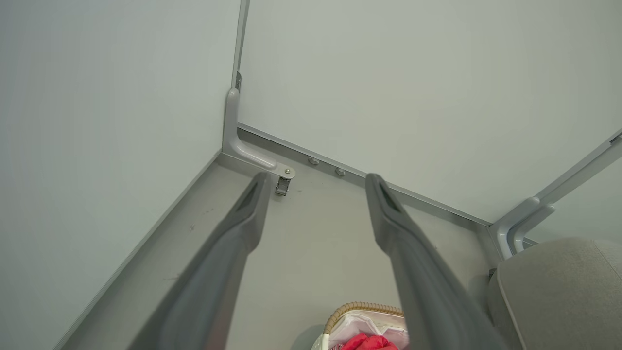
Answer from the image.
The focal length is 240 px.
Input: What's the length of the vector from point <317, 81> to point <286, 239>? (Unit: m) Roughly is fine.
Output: 0.41 m
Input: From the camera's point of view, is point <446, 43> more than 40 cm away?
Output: yes
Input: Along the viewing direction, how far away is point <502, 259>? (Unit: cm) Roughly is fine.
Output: 74 cm
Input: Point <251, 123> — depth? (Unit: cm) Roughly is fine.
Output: 72 cm
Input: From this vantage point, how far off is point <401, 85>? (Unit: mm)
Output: 576 mm
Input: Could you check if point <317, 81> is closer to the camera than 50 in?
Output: yes
